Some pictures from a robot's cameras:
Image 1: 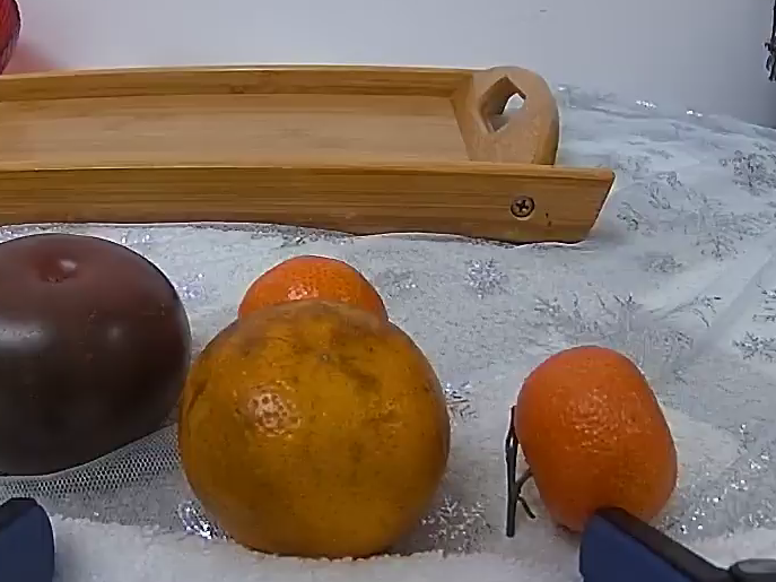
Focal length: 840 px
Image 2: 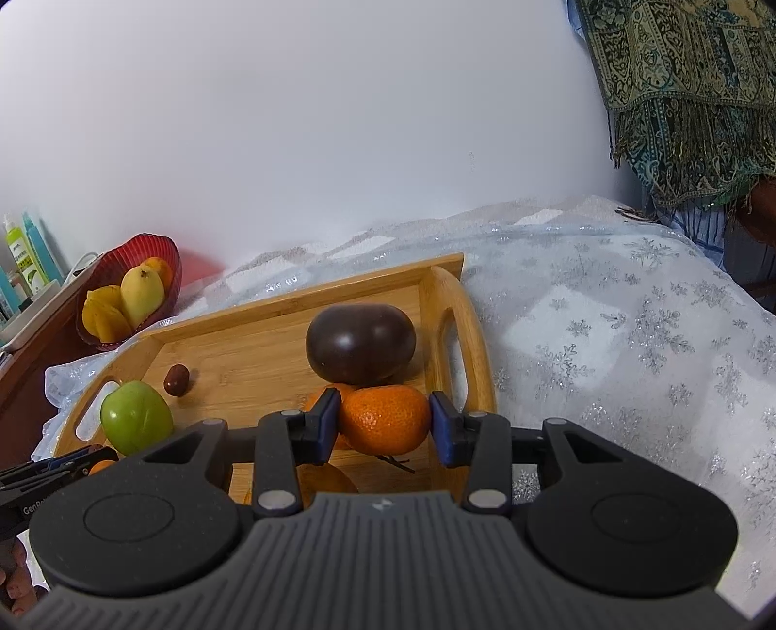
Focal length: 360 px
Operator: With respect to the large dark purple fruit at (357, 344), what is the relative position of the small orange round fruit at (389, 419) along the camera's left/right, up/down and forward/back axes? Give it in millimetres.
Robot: 16 mm to the right, 17 mm down, 77 mm back
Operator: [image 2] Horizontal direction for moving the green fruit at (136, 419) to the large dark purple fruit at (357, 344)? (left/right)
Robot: right
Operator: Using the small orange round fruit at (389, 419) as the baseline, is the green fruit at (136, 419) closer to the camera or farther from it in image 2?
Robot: farther
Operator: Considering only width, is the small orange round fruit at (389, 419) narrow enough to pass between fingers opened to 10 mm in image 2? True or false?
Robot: false
